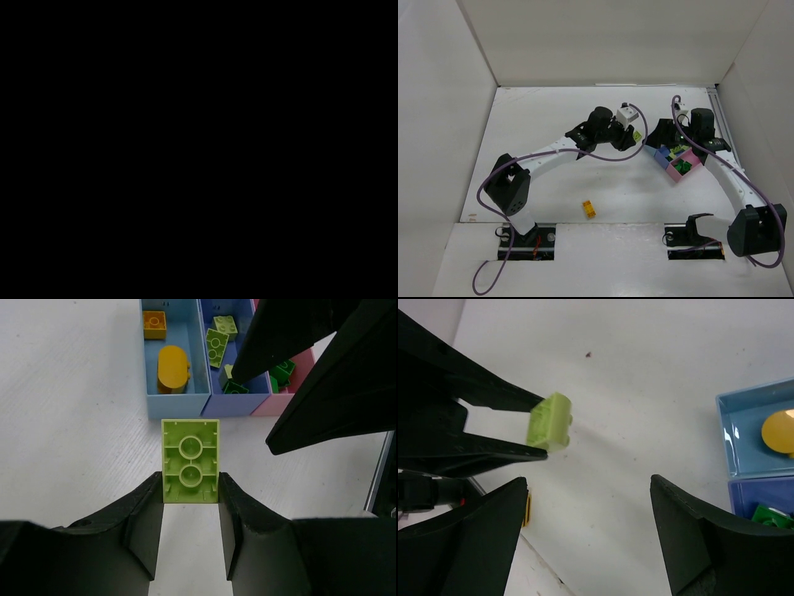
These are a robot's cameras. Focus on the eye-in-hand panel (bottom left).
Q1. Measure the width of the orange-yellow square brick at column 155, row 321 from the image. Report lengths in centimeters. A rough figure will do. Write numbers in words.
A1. Three centimetres.

